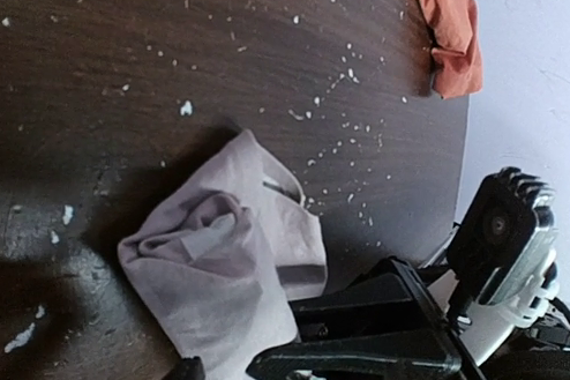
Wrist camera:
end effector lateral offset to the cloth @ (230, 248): Left 0.020 m.
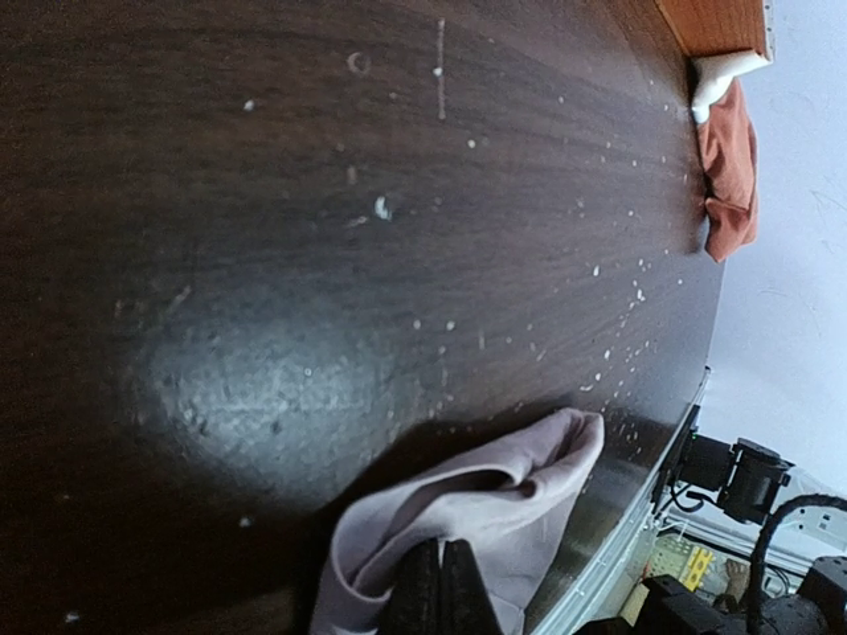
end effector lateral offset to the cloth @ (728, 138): Right 0.197 m.
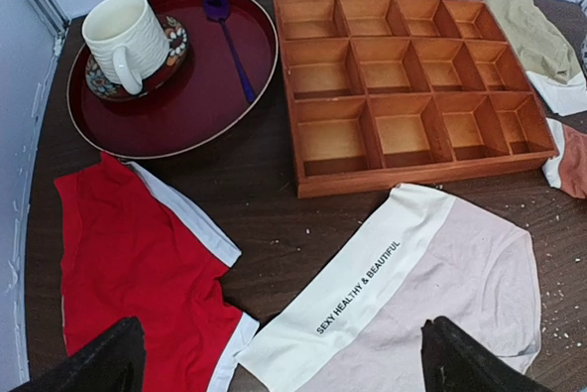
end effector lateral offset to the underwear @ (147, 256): Left 0.148 m.
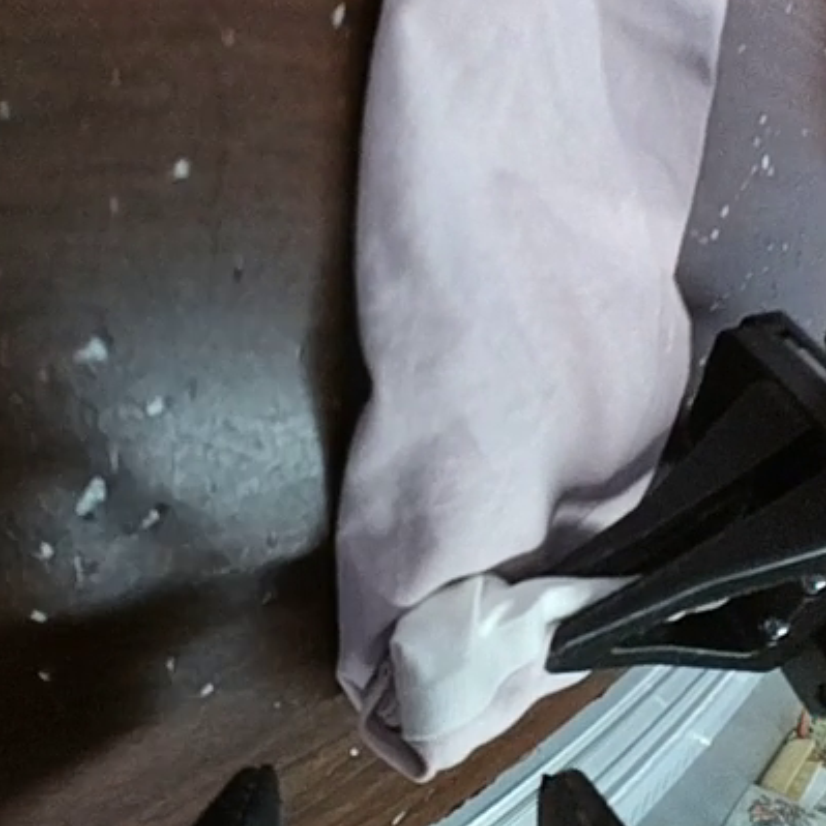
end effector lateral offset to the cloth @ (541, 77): Right 0.022 m.
